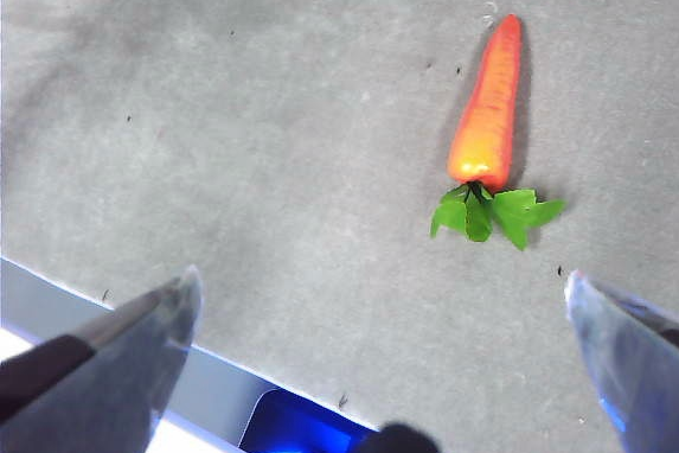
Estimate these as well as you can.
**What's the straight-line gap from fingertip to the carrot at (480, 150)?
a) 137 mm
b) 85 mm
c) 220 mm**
c

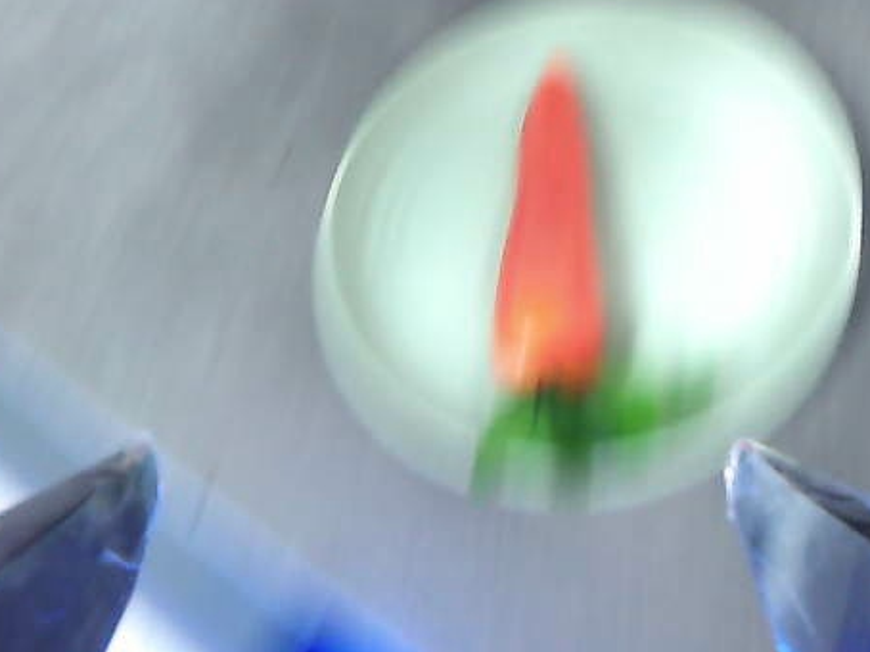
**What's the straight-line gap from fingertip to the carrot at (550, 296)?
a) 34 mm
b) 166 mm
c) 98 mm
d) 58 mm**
b

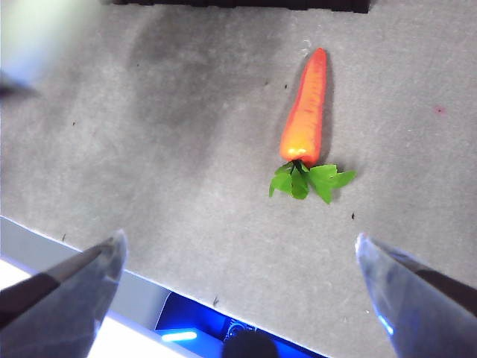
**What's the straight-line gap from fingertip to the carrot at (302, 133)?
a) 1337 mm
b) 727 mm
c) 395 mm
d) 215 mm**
d

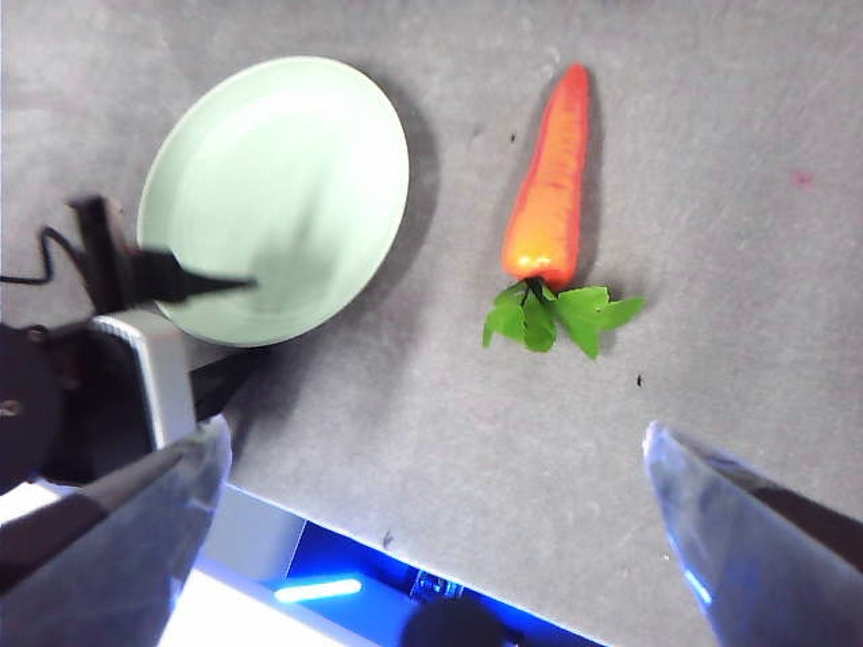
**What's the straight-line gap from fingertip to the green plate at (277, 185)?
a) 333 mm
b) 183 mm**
a

